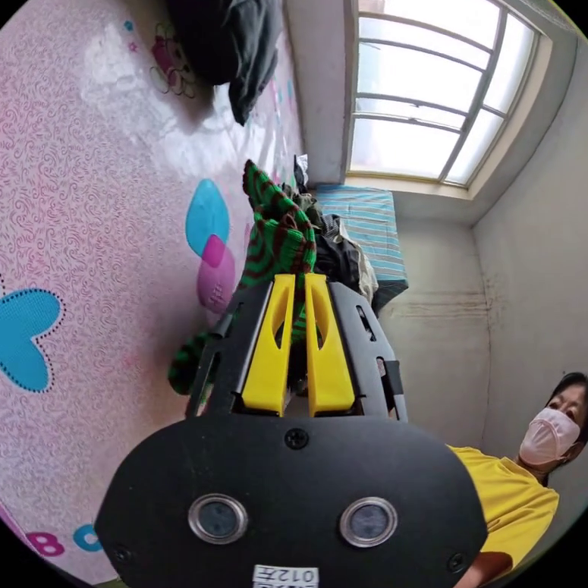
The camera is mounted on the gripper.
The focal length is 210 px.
The image puts the point at column 379, row 440 at a depth of 4.8 centimeters.
The image puts the point at column 234, row 420 at a depth of 5.3 centimeters.
The image puts the point at column 369, row 445 at a depth of 4.7 centimeters.
The image puts the point at column 300, row 433 at a depth of 5.1 centimeters.
The straight-line distance between the point at column 369, row 445 and the point at column 234, row 420 is 3.7 centimeters.
